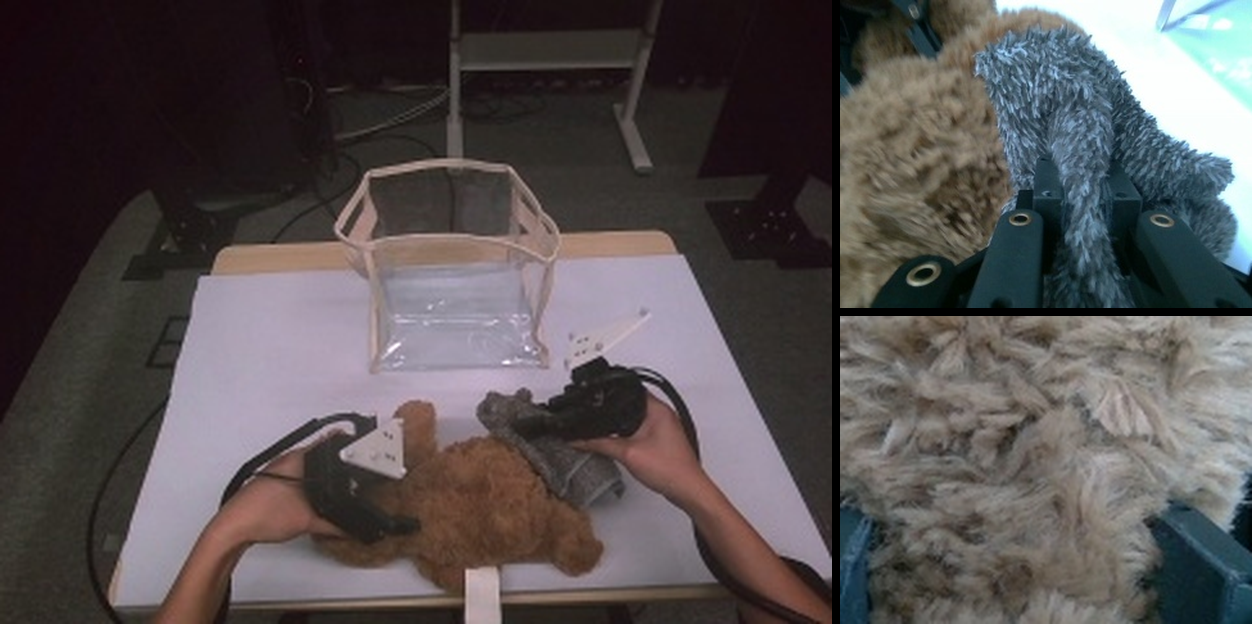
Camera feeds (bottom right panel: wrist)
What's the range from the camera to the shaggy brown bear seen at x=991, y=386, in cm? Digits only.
9.0

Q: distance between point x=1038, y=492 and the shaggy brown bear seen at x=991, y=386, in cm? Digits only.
2.0

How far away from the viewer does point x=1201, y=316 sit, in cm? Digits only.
9.6

